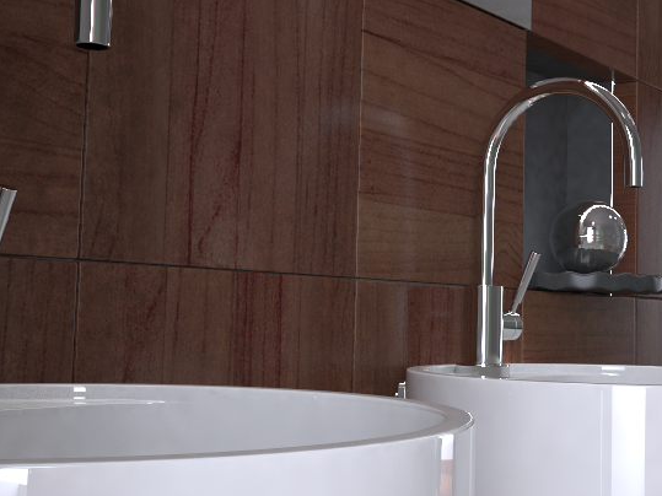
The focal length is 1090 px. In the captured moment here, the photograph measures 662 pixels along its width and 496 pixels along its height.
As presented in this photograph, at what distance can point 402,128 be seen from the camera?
1.12m

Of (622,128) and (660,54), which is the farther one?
(660,54)

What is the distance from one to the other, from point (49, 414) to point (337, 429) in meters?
0.18

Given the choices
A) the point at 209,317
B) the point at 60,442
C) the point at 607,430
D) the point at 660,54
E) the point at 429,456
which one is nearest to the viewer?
the point at 429,456

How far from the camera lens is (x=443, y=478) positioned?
459mm

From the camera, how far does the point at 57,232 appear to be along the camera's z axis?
0.81 metres

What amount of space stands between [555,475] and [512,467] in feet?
0.12

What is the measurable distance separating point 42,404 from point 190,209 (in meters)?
0.24

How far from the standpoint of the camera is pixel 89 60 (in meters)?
0.83

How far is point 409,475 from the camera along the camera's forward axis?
1.42 ft

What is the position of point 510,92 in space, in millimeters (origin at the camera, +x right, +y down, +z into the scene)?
(214, -185, 1283)

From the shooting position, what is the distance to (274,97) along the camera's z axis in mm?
979

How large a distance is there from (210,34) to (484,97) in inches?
16.6

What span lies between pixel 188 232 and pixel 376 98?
0.93ft

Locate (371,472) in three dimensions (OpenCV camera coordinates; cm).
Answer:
(2, 9, 42)

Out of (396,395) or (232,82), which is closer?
(232,82)

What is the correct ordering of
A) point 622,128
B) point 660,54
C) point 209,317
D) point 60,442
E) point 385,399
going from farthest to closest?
point 660,54, point 622,128, point 209,317, point 60,442, point 385,399

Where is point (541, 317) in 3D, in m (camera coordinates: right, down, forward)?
(0.26, 0.09, 1.33)

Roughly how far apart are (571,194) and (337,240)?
68cm

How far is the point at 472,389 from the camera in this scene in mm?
904

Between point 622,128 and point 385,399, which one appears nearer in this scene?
point 385,399

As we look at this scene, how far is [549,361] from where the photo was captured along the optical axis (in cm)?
134

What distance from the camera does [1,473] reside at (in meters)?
0.35
